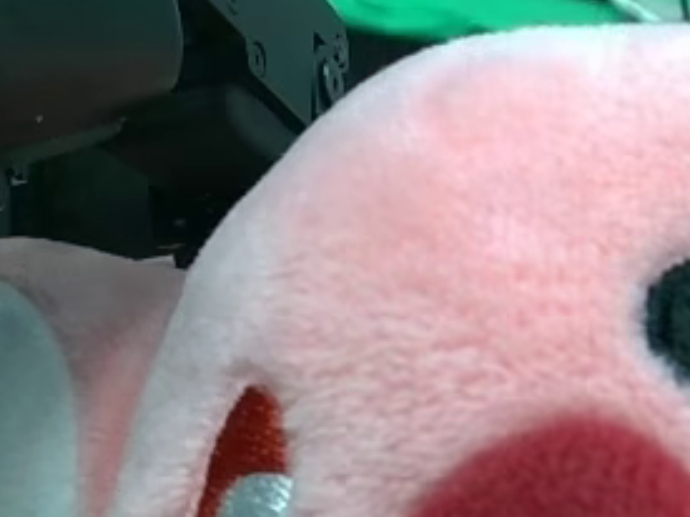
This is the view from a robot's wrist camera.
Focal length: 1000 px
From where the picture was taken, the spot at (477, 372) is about 6.6 centimetres away.
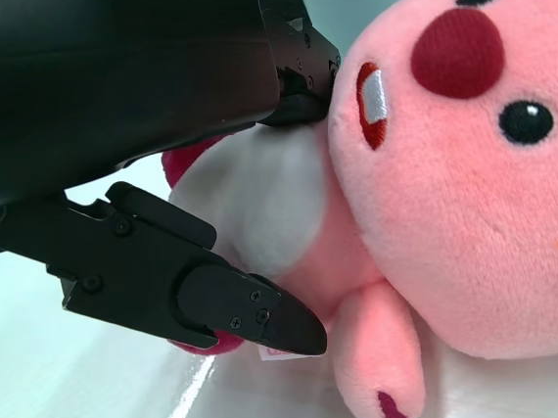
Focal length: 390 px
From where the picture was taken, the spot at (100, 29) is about 6.1 centimetres away.
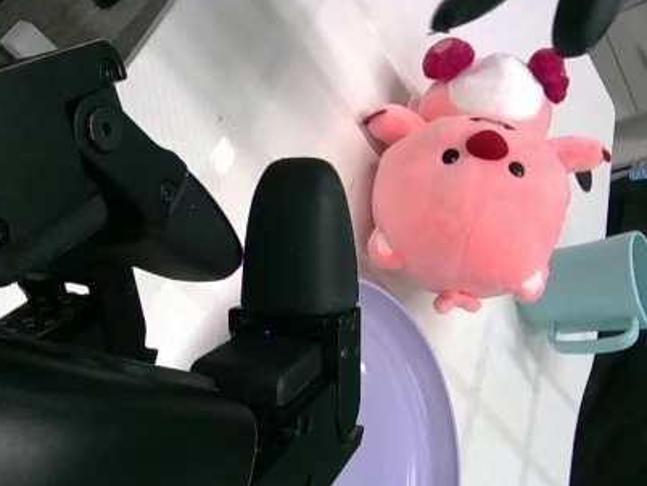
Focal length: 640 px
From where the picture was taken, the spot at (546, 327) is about 59.8 centimetres away.
